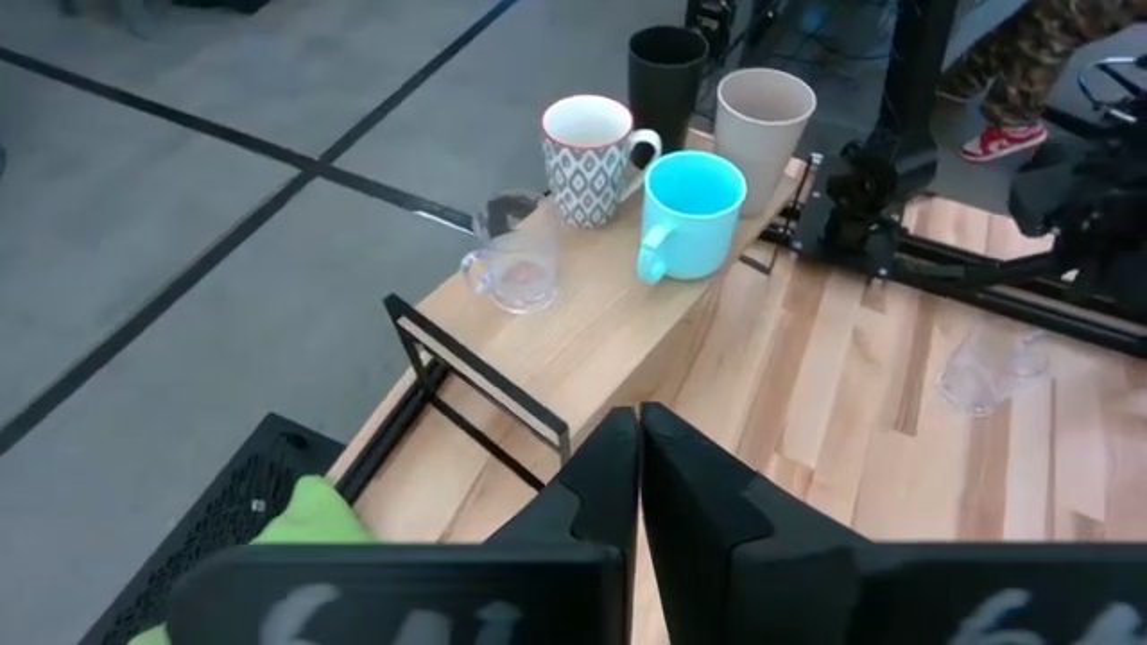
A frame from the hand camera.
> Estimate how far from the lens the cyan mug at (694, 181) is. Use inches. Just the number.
20.9
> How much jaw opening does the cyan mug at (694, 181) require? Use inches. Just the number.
3.1
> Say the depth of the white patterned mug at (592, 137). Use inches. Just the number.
20.8
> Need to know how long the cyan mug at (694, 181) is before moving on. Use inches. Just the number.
4.5
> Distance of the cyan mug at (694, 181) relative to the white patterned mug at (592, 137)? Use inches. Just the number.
4.0
